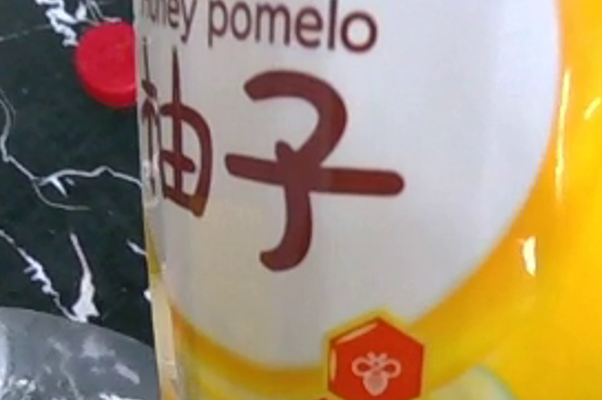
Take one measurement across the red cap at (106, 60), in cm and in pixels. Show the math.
Real size ≈ 3.3 cm
Endpoints: (106, 23), (106, 104)
Size in the image = 104 − 23 = 81 px
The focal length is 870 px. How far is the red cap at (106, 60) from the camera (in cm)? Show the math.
Depth = focal length × real size ÷ size in the image = 870 × 3.3 ÷ 81 = 35.4 cm
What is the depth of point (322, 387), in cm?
7.4
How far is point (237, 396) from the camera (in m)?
0.077
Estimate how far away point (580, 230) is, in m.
0.073
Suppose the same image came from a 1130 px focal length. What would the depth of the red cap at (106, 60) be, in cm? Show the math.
Depth = focal length × real size ÷ size in the image = 1130 × 3.3 ÷ 81 = 46.0 cm
